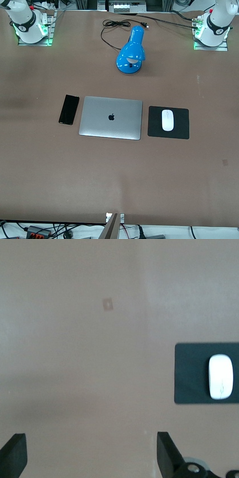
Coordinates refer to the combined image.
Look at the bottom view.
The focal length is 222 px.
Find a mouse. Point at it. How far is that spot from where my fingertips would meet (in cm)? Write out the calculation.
Where the fingertips would meet: pixel (92, 436), depth ~ 16.4 cm
Mouse: pixel (220, 376), depth ~ 56.2 cm
Ahead = object depth - fingertip depth = 56.2 - 16.4 = 39.8 cm
Right of the fingertips ~ 30.1 cm
Down from the fingertips ~ -0.4 cm
Distance = sqrt(ahead**2 + right**2 + down**2) = sqrt(39.8**2 + 30.1**2 + (-0.4)**2) = 49.9 cm
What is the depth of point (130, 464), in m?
0.603
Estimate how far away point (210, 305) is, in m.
0.554
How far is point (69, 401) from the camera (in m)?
0.586
